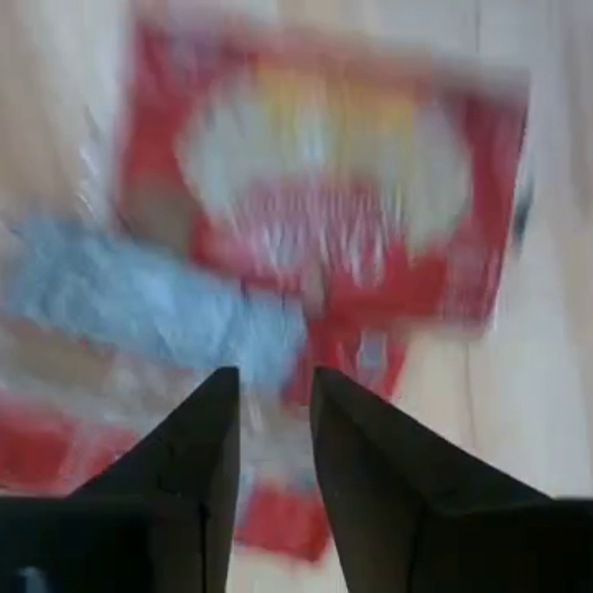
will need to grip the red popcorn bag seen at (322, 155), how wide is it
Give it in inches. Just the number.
4.1
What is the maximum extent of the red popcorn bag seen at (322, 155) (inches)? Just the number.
6.6
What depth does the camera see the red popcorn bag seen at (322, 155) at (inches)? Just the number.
8.7
